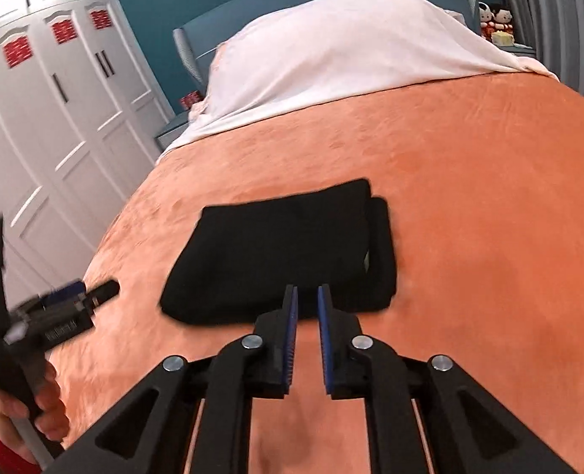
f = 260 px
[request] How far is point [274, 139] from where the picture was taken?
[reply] About 67.8 centimetres
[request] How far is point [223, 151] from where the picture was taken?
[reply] About 75.2 centimetres
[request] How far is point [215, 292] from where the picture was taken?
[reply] About 32.5 centimetres
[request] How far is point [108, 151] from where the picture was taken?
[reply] About 123.1 centimetres
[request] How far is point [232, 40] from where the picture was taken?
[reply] About 97.3 centimetres
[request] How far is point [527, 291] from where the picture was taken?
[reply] About 19.7 centimetres
